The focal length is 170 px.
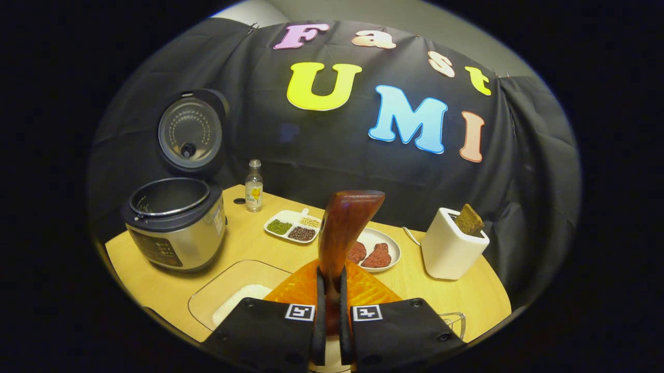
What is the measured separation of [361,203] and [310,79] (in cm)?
81.6

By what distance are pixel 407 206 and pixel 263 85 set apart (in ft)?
3.313

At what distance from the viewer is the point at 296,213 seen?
60.0 centimetres

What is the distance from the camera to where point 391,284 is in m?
0.325

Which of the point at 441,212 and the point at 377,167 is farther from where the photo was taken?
the point at 377,167

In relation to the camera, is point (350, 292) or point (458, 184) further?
point (458, 184)

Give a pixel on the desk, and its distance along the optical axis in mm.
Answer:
(249, 243), 394 mm

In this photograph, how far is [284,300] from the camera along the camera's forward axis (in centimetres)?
7.4

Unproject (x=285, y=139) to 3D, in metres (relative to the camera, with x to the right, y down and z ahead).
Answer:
(-0.225, -0.268, 0.720)

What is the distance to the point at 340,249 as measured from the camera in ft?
0.307

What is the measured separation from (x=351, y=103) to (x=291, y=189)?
540mm

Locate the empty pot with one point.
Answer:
[174,226]

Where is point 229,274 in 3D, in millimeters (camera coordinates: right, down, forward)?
(-226, 207, 266)

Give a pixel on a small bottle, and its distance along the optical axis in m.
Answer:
(253,186), 0.530 m

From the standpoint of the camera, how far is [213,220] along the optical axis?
27.9cm

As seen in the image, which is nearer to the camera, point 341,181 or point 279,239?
point 279,239

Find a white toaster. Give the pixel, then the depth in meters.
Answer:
(451, 249), 0.307 meters

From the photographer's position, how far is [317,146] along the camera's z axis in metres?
0.721

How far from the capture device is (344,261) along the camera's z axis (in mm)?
100

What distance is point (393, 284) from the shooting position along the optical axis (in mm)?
326

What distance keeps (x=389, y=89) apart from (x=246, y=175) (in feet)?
2.846
